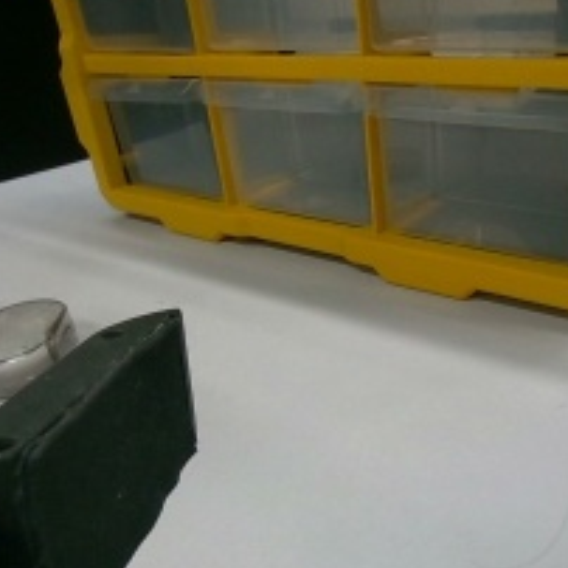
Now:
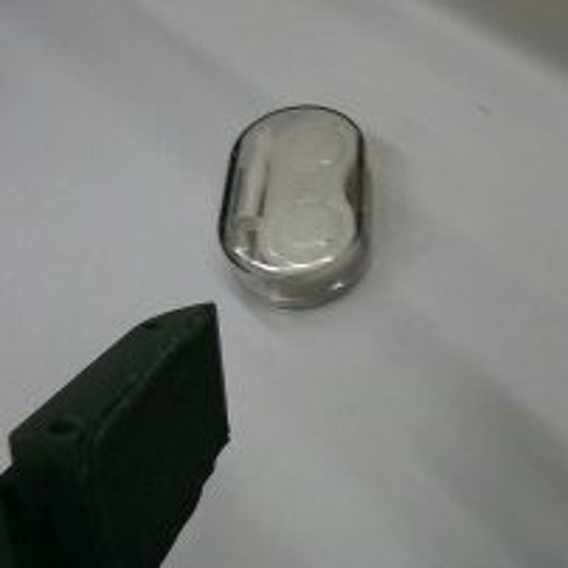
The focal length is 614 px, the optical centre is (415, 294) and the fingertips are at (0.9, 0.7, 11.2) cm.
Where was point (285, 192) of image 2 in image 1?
[6, 337]
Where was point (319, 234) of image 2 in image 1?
[21, 349]
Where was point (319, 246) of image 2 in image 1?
[19, 353]
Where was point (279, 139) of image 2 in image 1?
[12, 315]
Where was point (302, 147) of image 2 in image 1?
[25, 317]
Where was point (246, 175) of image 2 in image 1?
out of view
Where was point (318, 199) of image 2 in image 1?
[27, 337]
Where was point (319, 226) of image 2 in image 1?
[23, 345]
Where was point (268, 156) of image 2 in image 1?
[2, 323]
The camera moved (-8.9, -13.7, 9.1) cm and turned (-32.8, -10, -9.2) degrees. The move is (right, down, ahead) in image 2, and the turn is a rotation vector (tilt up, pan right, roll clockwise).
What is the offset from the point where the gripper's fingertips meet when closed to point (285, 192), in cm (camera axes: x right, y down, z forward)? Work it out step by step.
Same point in image 1: (6, 337)
Lens distortion: small
With the camera's turn undone = (6, 337) rotated by (32.8, 10, 9.2) degrees = (124, -94)
Parallax in y = -94 - 192 = -286 px
Pixels from centre = -94 - 294 = -388 px
Depth = (focal length * move down - pixels from centre * move ahead) / parallax = (614 * (-13.7) - (-388) * 9.1) / (-286) = (-8411.8 - (-3530.8)) / (-286) = -4881 / (-286) = 17.1 cm
Right of the camera = (x - centre x) * depth / focal length = (285 - 415) * 17.1 / 614 = -3.6 cm
Down from the camera = (y - centre y) * depth / focal length = (192 - 294) * 17.1 / 614 = -2.8 cm
Offset = (right, down, depth) - fingertips = (-3.6, -2.8, 17.1) - (0.9, 0.7, 11.2) = (-4.5, -3.5, 5.9) cm
Between the fingers? no
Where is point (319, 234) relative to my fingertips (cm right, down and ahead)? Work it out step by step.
Same point in image 1: (21, 349)
Lens distortion: small
With the camera's turn undone = (21, 349) rotated by (32.8, 10, 9.2) degrees = (141, -78)
Parallax in y = -78 - 234 = -312 px
Pixels from centre = -78 - 294 = -372 px
Depth = (focal length * move down - pixels from centre * move ahead) / parallax = (614 * (-13.7) - (-372) * 9.1) / (-312) = (-8411.8 - (-3385.2)) / (-312) = -5026.6 / (-312) = 16.1 cm
Right of the camera = (x - centre x) * depth / focal length = (319 - 415) * 16.1 / 614 = -2.5 cm
Down from the camera = (y - centre y) * depth / focal length = (234 - 294) * 16.1 / 614 = -1.6 cm
Offset = (right, down, depth) - fingertips = (-2.5, -1.6, 16.1) - (0.9, 0.7, 11.2) = (-3.4, -2.3, 4.9) cm
Between the fingers? no
